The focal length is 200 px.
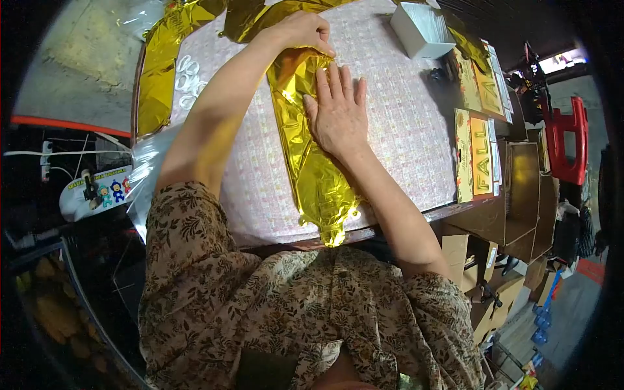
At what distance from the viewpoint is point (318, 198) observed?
1.133 feet

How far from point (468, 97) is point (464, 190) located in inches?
7.65

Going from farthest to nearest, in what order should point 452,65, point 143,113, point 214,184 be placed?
point 143,113 → point 452,65 → point 214,184

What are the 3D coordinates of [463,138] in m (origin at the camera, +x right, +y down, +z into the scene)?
(0.322, -0.117, 0.312)

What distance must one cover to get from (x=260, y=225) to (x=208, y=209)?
0.550ft

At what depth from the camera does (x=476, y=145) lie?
314 mm

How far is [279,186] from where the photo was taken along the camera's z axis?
0.344 meters

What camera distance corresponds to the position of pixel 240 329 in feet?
0.527

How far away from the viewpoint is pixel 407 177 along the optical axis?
33.9 centimetres

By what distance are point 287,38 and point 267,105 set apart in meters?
0.132

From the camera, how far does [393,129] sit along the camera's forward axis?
0.332 m

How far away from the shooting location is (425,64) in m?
0.314

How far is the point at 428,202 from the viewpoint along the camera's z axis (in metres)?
0.340

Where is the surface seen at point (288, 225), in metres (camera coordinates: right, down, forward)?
(-0.033, 0.054, 0.344)

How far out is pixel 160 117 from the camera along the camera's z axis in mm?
328

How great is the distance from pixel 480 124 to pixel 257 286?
0.525 meters

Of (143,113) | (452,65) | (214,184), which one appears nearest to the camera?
(214,184)

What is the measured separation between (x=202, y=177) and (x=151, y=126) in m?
0.309

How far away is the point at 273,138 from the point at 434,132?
31.5 centimetres

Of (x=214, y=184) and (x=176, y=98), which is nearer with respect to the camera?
(x=214, y=184)

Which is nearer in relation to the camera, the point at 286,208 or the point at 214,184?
the point at 214,184

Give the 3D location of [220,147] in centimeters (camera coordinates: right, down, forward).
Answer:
(-9.8, -5.2, 20.5)
